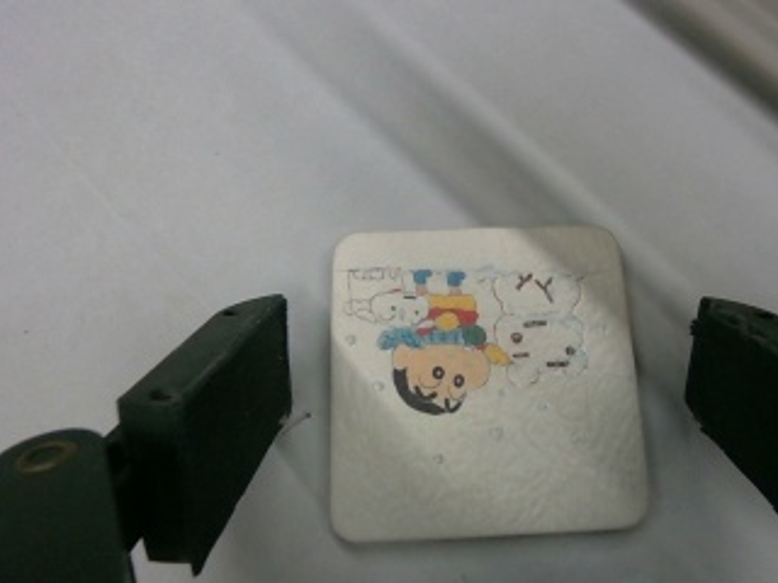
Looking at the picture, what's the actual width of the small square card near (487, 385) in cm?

5.8 cm

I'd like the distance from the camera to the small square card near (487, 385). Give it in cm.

10.0 cm

